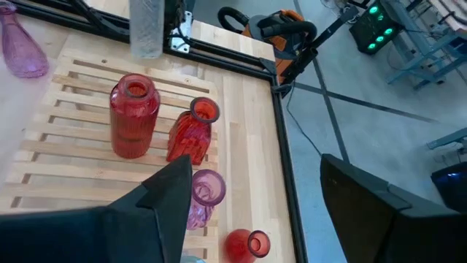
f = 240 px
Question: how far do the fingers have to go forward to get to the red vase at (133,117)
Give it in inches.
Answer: ~5.8 in

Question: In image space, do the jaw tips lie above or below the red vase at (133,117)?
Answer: below

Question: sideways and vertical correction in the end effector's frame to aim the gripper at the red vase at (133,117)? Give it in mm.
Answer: left: 118 mm, down: 22 mm

